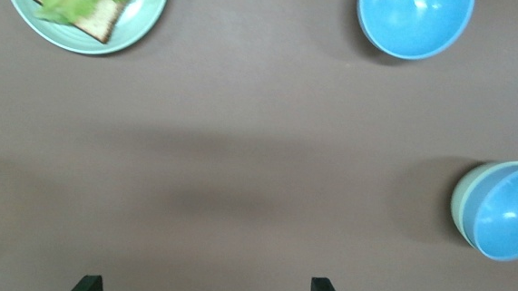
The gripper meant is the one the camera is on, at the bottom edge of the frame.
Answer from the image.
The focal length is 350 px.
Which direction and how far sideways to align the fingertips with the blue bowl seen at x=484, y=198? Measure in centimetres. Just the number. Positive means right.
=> 33
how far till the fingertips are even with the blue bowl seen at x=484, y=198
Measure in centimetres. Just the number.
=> 27
